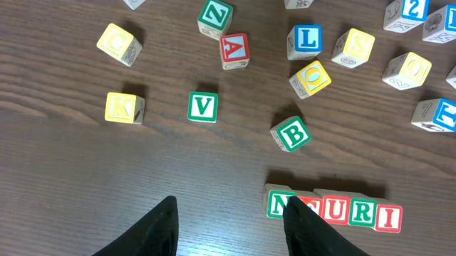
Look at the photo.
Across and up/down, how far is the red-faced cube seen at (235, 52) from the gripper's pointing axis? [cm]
right: 0.7, then up: 3.6
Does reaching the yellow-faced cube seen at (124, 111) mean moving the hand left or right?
left
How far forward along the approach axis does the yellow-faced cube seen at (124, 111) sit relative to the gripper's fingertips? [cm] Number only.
15.4
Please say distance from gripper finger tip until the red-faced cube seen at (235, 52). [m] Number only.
0.191
